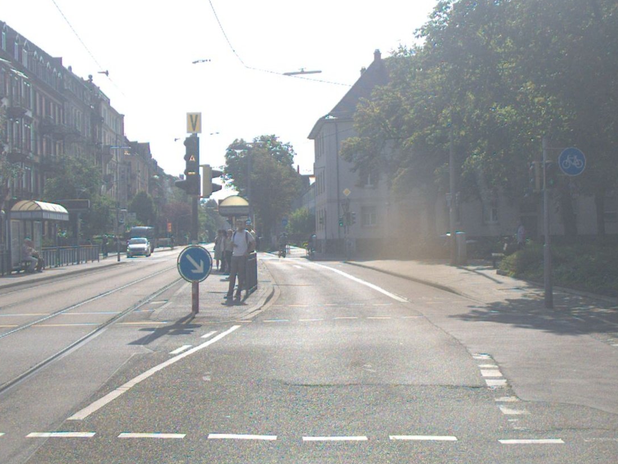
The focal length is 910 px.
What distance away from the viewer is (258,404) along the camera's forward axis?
8.31 m

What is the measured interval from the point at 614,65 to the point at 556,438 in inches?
677

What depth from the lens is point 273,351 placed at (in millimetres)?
12011

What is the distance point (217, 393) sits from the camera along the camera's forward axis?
8.84 meters

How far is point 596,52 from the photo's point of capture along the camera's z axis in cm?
2250

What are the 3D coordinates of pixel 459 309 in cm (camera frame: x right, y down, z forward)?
(322, 158, 1945)

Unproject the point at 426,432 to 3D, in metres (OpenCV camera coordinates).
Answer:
(0.92, 1.49, 7.17)

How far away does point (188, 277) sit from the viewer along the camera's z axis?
16.8m

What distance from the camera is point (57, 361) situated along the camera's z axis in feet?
36.3

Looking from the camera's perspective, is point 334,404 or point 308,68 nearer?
point 334,404

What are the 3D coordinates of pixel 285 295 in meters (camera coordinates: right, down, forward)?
(-0.60, 1.58, 23.81)

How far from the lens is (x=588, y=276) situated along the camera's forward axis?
23.0 m

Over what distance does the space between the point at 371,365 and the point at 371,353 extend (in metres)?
1.20

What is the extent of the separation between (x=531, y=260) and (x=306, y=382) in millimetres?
19784

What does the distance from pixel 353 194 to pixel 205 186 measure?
182ft

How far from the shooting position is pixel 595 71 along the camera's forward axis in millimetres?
22757

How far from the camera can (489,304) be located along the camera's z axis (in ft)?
68.1

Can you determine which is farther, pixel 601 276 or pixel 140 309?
pixel 601 276

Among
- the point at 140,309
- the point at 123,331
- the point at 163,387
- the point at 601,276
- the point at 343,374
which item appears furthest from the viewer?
the point at 601,276

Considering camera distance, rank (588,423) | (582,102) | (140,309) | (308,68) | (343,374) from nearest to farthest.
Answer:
(588,423) < (343,374) < (140,309) < (582,102) < (308,68)

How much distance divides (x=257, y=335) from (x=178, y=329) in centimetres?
163

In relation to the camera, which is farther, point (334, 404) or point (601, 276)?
point (601, 276)

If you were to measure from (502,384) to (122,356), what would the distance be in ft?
16.0
